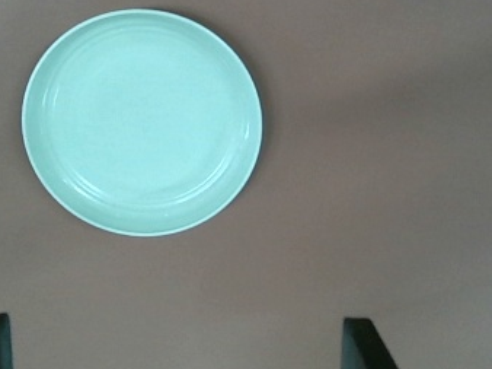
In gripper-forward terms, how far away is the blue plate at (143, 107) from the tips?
12.8in

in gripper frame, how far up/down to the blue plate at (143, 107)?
Up by 1.5in

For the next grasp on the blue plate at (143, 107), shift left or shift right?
Left

